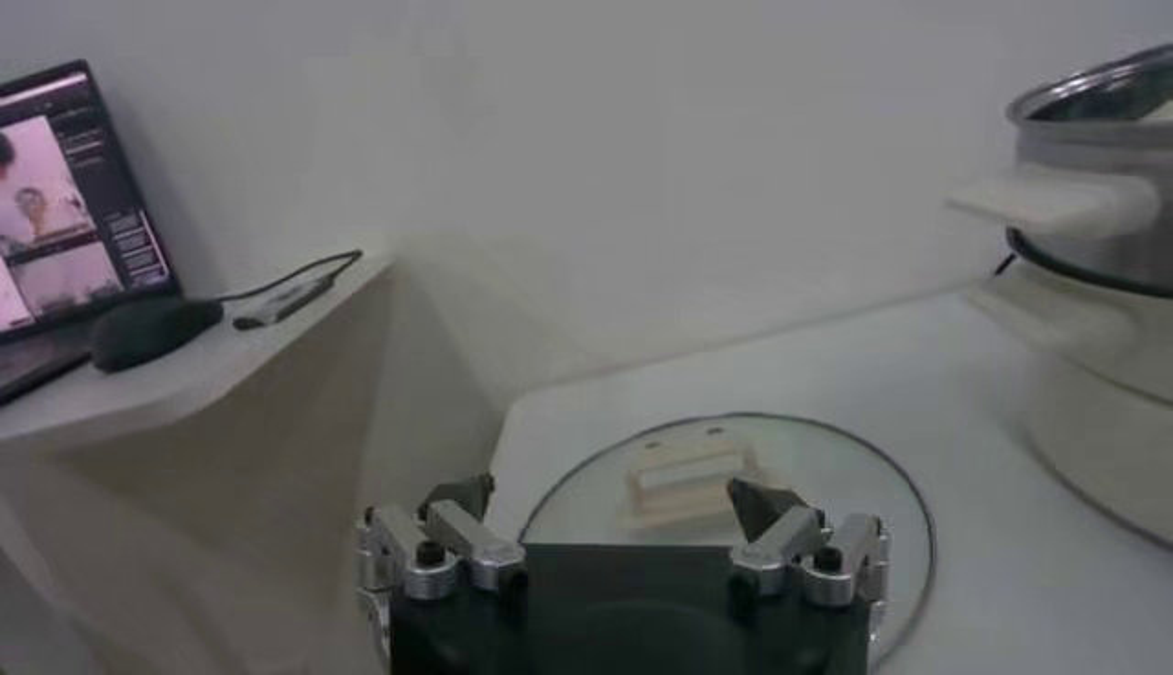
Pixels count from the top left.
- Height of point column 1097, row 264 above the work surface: 6.2 inches
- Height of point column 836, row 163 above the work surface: 6.3 inches
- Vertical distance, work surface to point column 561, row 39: 13.4 inches
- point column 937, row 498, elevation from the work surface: 0.0 inches
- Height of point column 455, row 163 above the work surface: 10.3 inches
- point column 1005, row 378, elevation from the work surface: 0.0 inches
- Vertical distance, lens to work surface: 11.9 inches
